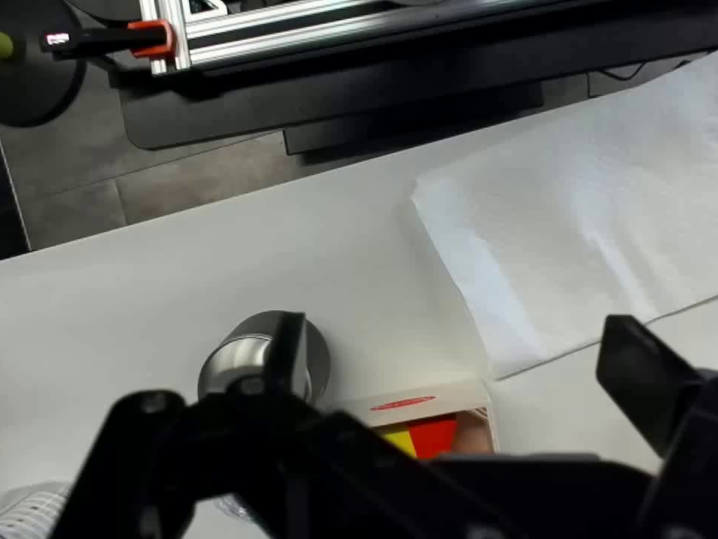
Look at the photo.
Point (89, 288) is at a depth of 49 cm.
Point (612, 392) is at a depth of 15 cm.
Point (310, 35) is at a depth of 47 cm.
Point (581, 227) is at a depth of 45 cm.
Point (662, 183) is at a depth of 44 cm.
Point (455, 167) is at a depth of 45 cm.
